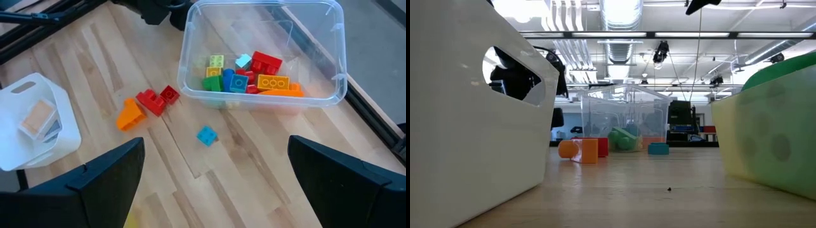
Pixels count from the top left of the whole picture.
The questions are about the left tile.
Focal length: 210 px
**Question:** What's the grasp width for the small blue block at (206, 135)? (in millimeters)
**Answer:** 39 millimeters

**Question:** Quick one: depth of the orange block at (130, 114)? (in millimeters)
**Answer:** 466 millimeters

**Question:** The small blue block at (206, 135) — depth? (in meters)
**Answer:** 0.438 meters

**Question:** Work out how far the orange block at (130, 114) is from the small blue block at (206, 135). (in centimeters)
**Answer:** 18.1 centimeters

